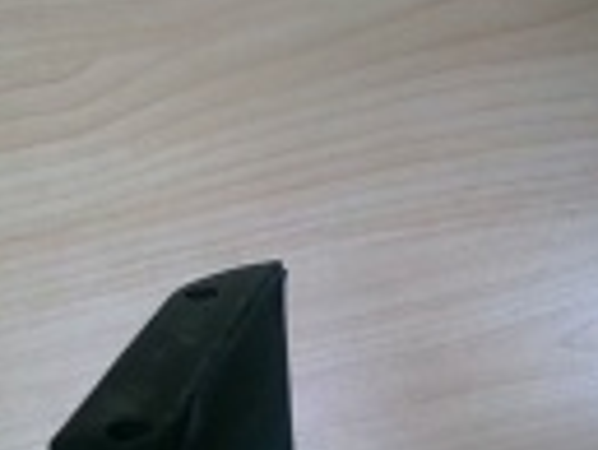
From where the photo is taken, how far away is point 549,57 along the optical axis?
341 millimetres

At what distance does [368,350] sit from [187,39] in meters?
0.12

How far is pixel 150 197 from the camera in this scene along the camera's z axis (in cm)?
35.7

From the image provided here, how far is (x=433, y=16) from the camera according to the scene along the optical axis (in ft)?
1.12

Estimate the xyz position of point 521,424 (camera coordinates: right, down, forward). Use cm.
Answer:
(8.3, 7.4, 36.1)

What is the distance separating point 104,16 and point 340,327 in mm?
131

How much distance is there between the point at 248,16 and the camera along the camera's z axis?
0.35m

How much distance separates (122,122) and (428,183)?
10.5cm

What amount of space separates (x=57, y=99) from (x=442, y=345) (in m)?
0.15

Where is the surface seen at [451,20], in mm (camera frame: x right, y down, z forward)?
(53, -69, 342)

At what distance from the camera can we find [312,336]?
0.36 meters

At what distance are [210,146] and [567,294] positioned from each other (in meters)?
0.14

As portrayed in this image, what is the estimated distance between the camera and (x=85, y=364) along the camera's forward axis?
0.37 meters

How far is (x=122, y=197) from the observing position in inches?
14.10

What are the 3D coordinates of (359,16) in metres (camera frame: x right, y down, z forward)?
(0.022, -0.070, 0.344)

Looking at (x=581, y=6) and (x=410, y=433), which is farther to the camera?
(x=410, y=433)

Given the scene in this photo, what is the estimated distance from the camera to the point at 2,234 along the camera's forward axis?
0.36 m

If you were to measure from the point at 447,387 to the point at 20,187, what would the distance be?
0.16m

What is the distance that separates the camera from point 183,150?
0.35 meters
